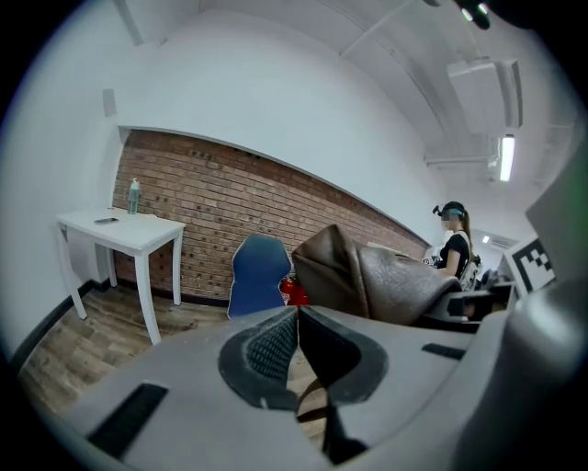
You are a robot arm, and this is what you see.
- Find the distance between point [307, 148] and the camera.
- 103.8cm
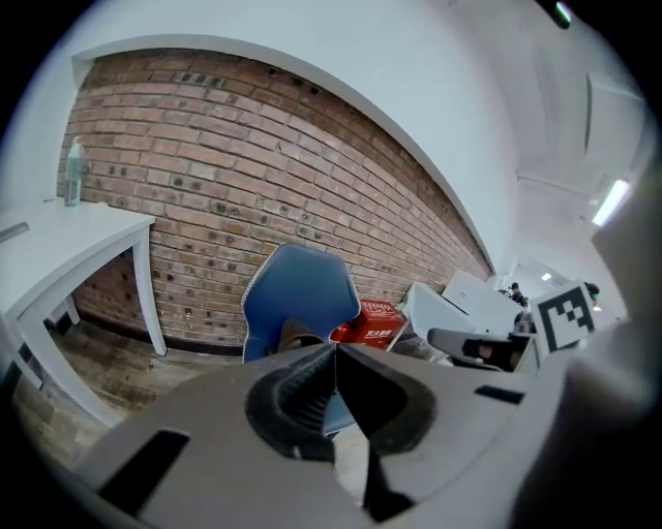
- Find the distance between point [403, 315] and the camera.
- 114.5cm
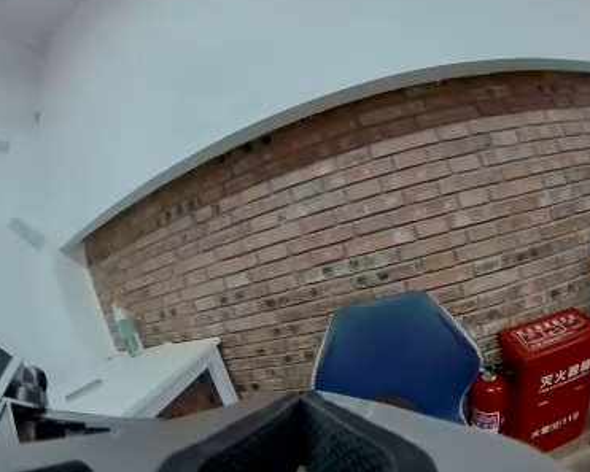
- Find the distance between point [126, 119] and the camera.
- 87.0cm
